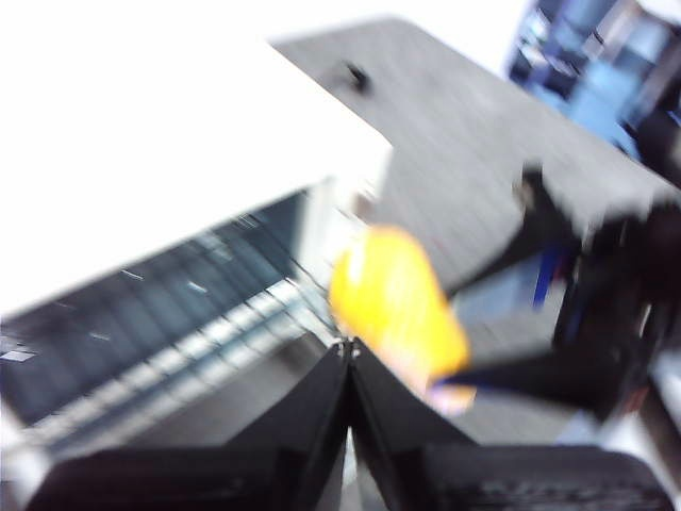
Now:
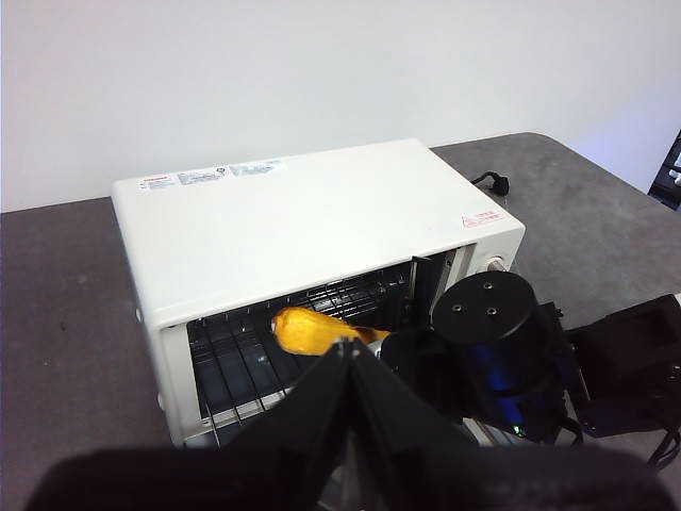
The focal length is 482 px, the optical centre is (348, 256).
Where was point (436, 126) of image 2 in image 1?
[285, 13]
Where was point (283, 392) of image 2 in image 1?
[128, 378]
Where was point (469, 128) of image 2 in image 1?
[323, 14]
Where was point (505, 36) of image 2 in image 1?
out of view
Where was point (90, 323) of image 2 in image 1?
out of view
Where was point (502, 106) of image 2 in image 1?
out of view
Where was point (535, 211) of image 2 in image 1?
[401, 109]
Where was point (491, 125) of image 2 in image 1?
[346, 9]
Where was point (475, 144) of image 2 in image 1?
[331, 33]
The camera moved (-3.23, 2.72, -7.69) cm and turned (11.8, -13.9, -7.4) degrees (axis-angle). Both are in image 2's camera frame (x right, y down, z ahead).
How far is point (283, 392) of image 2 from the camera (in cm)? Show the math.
Match in image 1: (128, 378)
Lens distortion: small
Without the rotation = (128, 378) rotated by (-11.8, 13.9, 7.4) degrees = (228, 453)
Parallax in y = 453 - 392 = 61 px
Pixels from centre = 453 - 256 = 197 px
Depth = (focal length · move down - pixels from centre · move ahead) / parallax = (482 · 2.72 - 197 · (-7.69)) / 61 = (1311.04 - (-1514.93)) / 61 = 2825.97 / 61 = 46.3 cm
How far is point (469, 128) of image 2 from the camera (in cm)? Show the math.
Match in image 1: (323, 14)
Lens distortion: small
Without the rotation = (323, 14) rotated by (-11.8, 13.9, 7.4) degrees = (462, 130)
Parallax in x = 462 - 469 = -7 px, too small to triangulate
Depth by eye ≈ 103.9 cm
